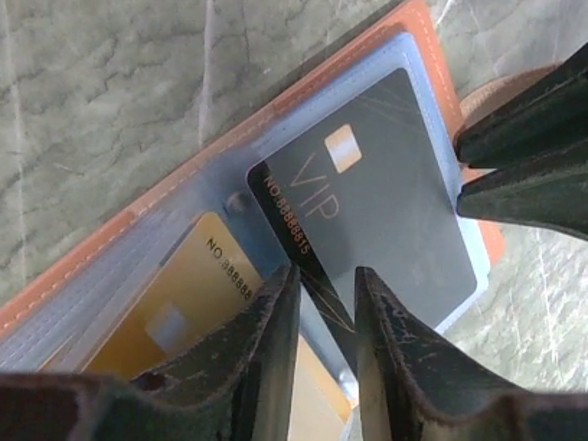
Does pixel (281, 301) or the glossy dark card at (381, 195) sit farther from the camera?
Answer:
the glossy dark card at (381, 195)
Give me the depth of pixel (340, 152). (in cm) Don't use digits.
Answer:
fifteen centimetres
distance from the glossy dark card at (381, 195) to pixel (303, 113) (cm)? Don't use digits.
Answer:
four centimetres
Guess how far pixel (339, 373) is from the lens. (in cm) Don't use digits.
Answer:
seventeen centimetres
